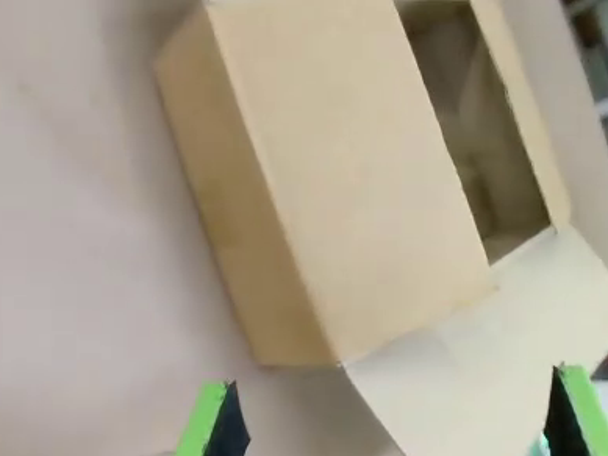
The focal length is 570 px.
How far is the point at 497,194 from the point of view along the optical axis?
61.4 centimetres

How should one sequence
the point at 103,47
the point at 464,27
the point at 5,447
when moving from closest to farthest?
1. the point at 5,447
2. the point at 103,47
3. the point at 464,27

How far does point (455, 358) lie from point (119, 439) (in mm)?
248

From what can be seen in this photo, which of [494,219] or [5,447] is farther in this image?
[494,219]

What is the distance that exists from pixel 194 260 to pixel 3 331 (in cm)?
15.1

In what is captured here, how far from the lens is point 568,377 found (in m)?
0.121

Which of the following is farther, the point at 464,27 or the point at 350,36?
the point at 464,27

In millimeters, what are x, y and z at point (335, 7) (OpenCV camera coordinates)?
(19, -146, 355)

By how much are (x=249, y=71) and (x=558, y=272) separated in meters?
0.347

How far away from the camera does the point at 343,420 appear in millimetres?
466

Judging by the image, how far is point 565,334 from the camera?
45.6 centimetres

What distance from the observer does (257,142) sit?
0.339 metres

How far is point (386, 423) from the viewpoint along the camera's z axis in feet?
1.139

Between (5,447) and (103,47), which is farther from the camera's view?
(103,47)

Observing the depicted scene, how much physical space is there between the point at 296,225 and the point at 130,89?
17.8 cm

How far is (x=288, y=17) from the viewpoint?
348mm

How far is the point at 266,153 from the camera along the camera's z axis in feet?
1.116

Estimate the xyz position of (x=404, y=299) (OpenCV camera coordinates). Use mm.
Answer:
(64, 46, 357)

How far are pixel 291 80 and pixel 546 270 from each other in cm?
30.4

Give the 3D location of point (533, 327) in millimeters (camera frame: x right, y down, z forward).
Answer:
(193, 85, 447)

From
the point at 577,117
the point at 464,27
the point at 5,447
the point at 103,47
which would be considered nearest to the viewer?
the point at 5,447

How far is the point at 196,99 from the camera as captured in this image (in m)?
0.380

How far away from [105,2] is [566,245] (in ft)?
1.569
